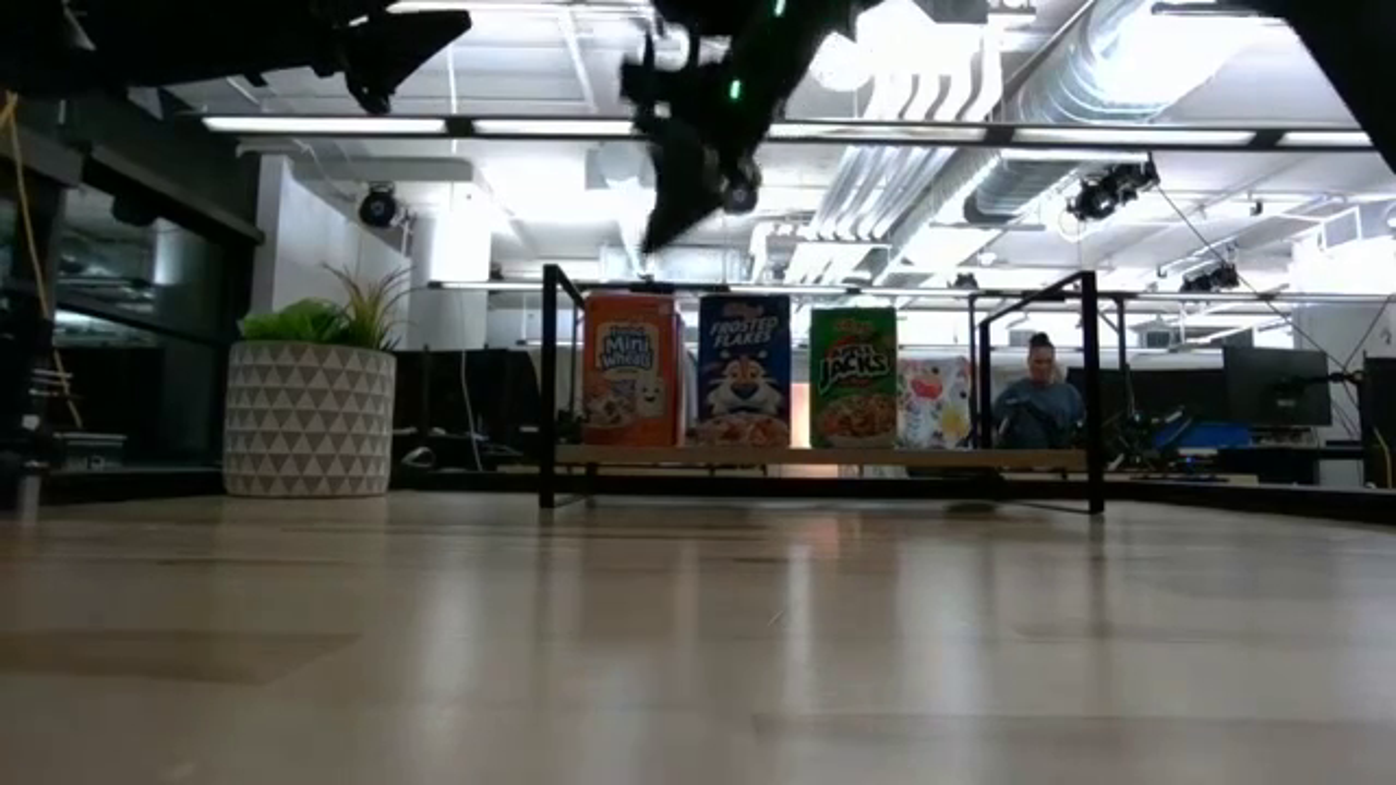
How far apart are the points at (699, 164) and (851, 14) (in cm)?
16.1
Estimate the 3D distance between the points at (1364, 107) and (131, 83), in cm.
72.8
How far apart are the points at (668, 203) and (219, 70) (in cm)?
29.8
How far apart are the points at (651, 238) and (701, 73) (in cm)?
12.3
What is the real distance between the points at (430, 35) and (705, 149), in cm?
21.5
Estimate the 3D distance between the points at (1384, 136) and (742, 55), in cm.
38.2
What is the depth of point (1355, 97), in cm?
41.4
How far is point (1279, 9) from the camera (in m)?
0.433
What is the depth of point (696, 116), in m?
0.503
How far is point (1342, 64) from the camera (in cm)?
41.2
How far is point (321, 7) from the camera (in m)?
0.449
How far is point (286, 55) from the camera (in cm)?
44.6
